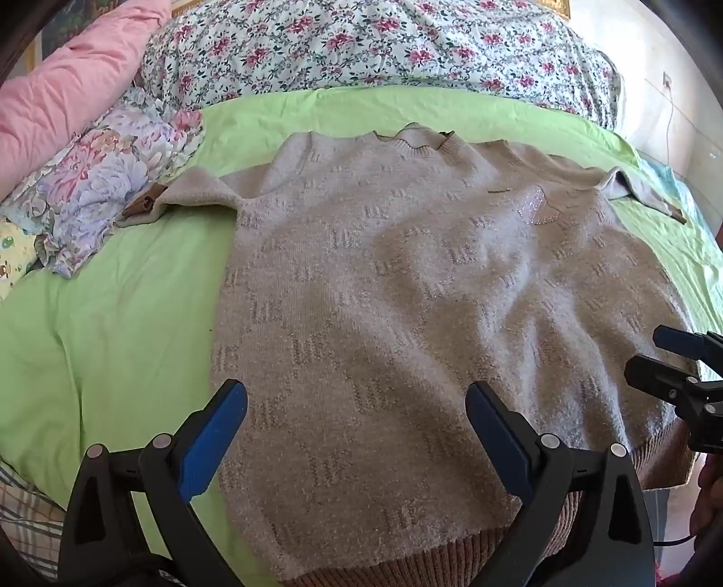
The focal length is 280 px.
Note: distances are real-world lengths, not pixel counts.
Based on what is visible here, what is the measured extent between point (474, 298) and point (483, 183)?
0.686ft

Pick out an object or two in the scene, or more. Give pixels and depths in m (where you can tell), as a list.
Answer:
- floral cloth (118,181)
- sweater (407,294): 0.202 m

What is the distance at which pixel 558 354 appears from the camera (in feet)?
0.505

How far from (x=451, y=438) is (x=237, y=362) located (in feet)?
0.469

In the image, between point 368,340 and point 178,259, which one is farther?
point 178,259

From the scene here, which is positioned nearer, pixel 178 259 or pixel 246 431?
pixel 246 431

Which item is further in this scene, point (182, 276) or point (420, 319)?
point (182, 276)

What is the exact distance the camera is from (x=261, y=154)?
16.46 inches

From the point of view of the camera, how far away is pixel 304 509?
11.6cm

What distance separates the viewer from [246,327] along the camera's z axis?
193mm

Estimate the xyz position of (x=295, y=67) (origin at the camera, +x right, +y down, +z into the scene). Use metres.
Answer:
(-0.130, -0.492, 0.423)

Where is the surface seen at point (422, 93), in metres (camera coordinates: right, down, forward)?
(0.141, -0.447, 0.467)

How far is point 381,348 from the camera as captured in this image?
0.171 meters

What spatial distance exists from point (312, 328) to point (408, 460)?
0.346ft

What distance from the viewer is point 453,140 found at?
37.7cm

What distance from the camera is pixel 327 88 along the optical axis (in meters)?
0.472

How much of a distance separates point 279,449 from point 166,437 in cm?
8.5

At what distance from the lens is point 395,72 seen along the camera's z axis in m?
0.435
